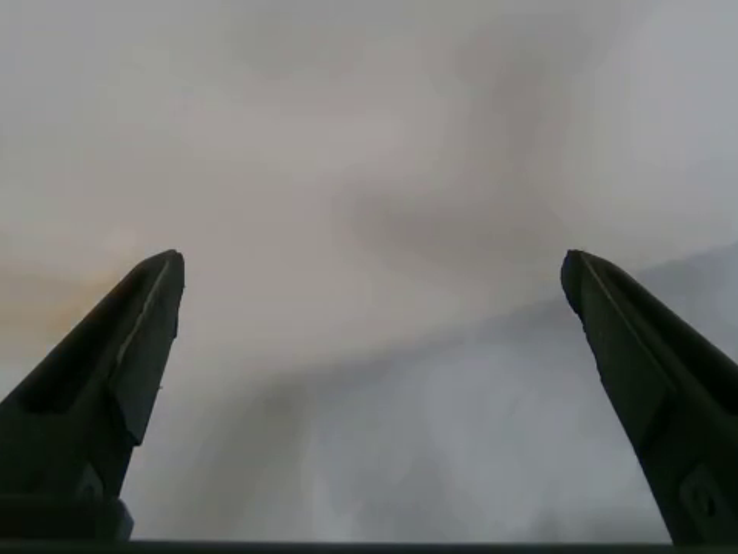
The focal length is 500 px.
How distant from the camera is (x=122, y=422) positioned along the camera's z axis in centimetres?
8.2

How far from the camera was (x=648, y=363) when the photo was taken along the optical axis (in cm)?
9.0

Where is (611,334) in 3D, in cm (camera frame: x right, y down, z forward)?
(4.9, 1.2, 10.4)

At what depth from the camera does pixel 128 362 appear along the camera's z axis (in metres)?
0.085

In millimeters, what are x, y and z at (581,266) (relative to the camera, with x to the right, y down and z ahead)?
(49, -2, 119)

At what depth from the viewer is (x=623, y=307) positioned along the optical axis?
0.102m

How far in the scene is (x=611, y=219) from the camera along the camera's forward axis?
295 millimetres

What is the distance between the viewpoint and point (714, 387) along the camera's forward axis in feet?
0.271

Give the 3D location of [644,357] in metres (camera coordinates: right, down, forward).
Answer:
(0.048, 0.014, 0.091)

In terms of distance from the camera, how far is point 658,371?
0.284 ft

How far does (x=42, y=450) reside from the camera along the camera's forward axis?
0.064 meters

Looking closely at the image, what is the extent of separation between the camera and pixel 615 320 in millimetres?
103
